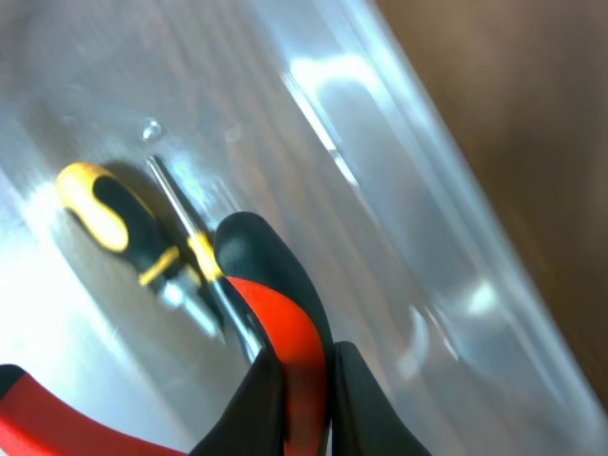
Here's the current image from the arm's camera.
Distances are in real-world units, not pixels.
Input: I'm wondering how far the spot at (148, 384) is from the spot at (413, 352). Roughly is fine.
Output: roughly 16 cm
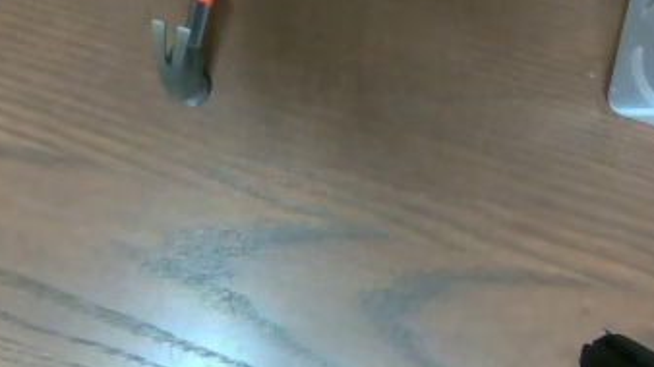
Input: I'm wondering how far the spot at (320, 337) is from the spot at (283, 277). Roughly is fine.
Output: roughly 3 cm
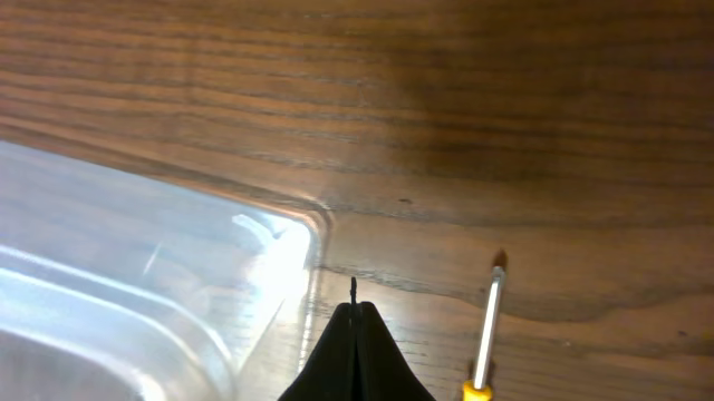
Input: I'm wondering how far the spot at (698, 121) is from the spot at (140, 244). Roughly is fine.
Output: roughly 22 cm
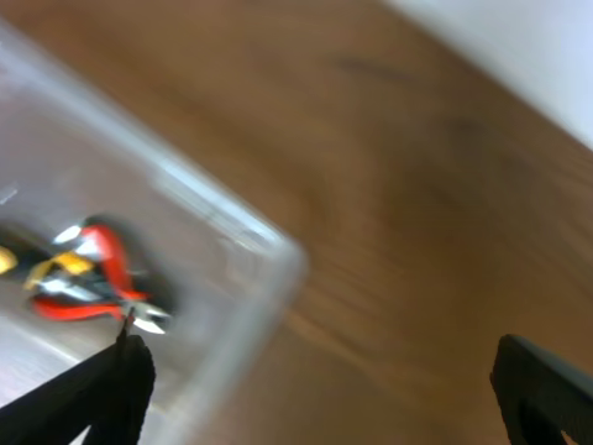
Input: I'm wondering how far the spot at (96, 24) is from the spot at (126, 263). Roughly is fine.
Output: roughly 22 cm
